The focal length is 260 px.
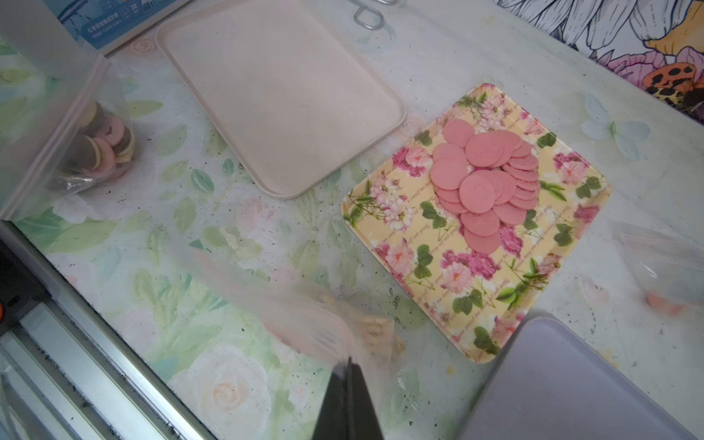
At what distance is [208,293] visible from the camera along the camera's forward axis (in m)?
0.250

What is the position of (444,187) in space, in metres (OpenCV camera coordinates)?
(0.108, -0.034, 0.306)

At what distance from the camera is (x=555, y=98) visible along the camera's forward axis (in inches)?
16.12

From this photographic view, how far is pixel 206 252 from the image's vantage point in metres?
0.264

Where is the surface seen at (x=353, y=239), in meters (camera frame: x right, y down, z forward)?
(0.001, 0.021, 0.289)

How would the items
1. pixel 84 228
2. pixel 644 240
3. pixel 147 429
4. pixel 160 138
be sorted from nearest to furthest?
pixel 147 429 < pixel 84 228 < pixel 160 138 < pixel 644 240

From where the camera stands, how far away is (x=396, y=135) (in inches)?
13.75

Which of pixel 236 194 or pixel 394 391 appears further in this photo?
pixel 236 194

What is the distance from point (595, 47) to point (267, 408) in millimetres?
709

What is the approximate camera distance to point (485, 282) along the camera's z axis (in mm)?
287

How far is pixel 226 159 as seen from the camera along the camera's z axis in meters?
0.305

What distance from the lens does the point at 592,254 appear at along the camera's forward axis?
319 mm

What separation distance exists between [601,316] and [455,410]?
20.1cm

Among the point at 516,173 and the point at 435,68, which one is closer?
the point at 516,173

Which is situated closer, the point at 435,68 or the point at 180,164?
the point at 180,164

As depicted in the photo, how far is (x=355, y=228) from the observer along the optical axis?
0.291 m

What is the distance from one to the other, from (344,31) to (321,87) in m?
0.118

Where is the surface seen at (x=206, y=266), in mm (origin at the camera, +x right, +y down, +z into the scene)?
(-150, 45, 259)

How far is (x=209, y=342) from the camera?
23.5cm

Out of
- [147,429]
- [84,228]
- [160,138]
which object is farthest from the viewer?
[160,138]

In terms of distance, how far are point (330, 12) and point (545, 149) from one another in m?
0.378

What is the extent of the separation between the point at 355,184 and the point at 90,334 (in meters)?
0.293

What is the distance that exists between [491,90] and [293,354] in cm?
41.3
